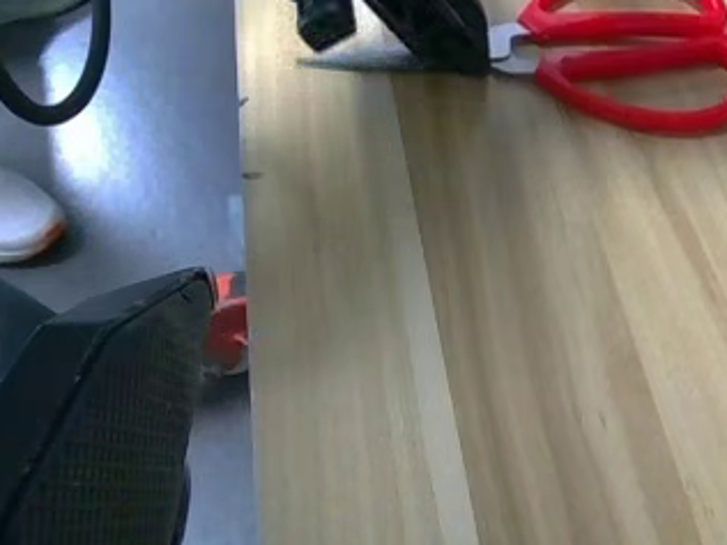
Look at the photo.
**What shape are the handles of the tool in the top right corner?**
Rounded, elongated loops

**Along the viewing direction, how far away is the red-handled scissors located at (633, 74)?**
13.0 inches.

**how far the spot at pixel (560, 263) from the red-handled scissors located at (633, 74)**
3.7 inches.

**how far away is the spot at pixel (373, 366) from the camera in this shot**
10.4 inches.

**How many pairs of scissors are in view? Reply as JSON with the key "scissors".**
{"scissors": 1}

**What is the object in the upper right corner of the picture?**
It is a pair of scissors with red handles.

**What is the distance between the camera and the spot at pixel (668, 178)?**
11.9 inches.

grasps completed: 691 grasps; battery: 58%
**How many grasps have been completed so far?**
So far, 691 grasps have been completed.

